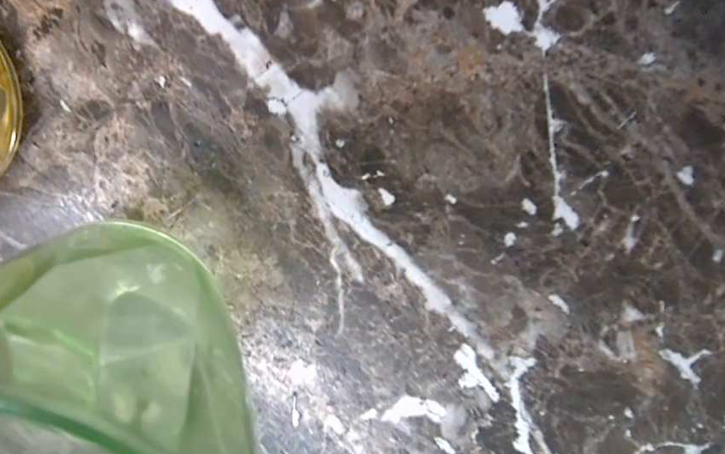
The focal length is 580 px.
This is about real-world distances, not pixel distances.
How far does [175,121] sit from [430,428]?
0.123 m

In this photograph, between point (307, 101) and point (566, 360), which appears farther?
point (566, 360)

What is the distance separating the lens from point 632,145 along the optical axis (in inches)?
7.12

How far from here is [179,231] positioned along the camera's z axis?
0.176m

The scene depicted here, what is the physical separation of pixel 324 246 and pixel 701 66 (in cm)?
11.5

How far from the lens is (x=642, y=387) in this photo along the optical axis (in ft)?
0.646

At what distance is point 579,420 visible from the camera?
0.198 meters

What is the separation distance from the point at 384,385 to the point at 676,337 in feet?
0.289

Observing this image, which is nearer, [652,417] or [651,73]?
[651,73]

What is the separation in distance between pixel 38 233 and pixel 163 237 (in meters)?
0.042

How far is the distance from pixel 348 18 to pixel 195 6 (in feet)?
0.148

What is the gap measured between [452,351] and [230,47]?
0.366 feet

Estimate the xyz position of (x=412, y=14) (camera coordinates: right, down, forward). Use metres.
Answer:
(0.013, -0.057, 0.168)

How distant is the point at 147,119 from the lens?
0.168 meters

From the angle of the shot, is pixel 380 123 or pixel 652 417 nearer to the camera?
pixel 380 123

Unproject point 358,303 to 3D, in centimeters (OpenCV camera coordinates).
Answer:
(-0.3, 2.2, 18.5)

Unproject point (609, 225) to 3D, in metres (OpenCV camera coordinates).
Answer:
(0.070, -0.001, 0.186)

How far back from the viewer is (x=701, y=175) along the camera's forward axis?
184mm

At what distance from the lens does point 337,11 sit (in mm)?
167

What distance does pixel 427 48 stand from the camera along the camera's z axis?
171 millimetres

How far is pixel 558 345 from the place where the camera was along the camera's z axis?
192 millimetres
